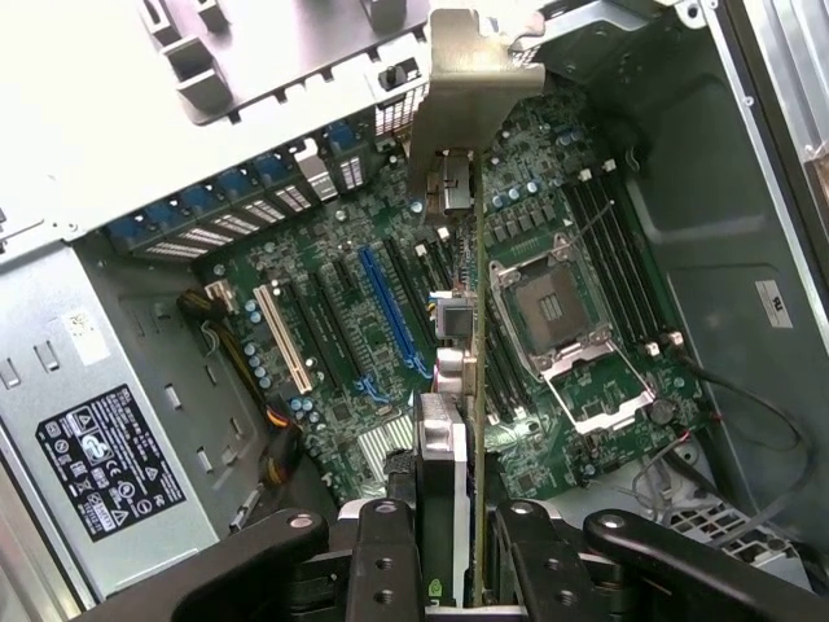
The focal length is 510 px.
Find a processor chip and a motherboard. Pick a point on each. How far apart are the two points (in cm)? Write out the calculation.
Processor chip: at (548, 301), depth ≈ 40.0 cm
Motherboard: at (329, 288), depth ≈ 39.1 cm
Offset across the image ≈ 17.0 cm
Depth offset = 40.0 − 39.1 = 0.9 cm
Distance = √(offset across the image² + depth offset²) = √(17.0² + 0.9²) = 17.0 cm
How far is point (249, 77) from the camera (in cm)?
39.3
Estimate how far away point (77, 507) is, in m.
0.246
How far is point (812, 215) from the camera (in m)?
0.253
